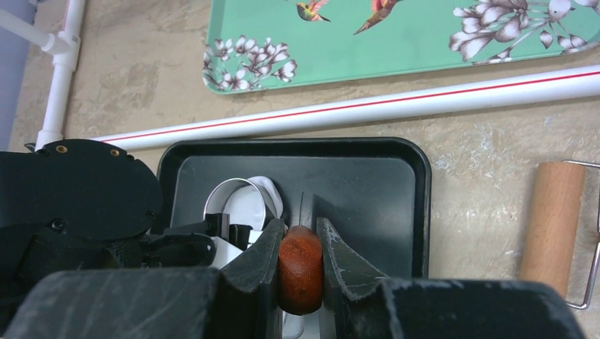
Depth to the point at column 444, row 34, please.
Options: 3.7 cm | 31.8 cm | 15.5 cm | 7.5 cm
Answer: 31.8 cm
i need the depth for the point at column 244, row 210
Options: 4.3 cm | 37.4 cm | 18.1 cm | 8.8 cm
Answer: 37.4 cm
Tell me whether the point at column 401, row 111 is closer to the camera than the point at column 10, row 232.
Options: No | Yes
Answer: No
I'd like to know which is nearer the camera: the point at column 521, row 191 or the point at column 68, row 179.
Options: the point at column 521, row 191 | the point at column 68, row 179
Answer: the point at column 68, row 179
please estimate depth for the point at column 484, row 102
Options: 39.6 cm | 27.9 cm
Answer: 27.9 cm
